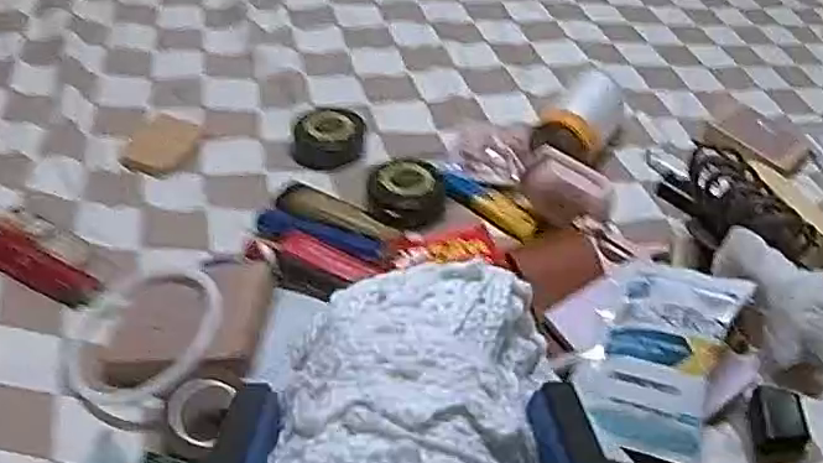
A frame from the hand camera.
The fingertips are 16.5 cm off the bed.
